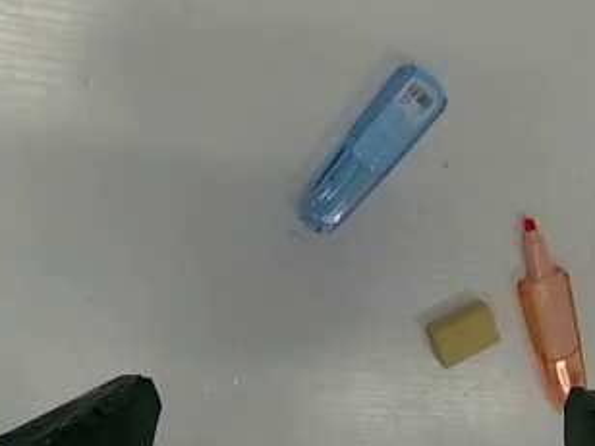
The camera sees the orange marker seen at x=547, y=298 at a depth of 0.388 m.
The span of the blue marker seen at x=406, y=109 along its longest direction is 0.086 m.
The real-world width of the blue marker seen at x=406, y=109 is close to 0.024 m.
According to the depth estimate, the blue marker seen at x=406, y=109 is 0.331 m from the camera.
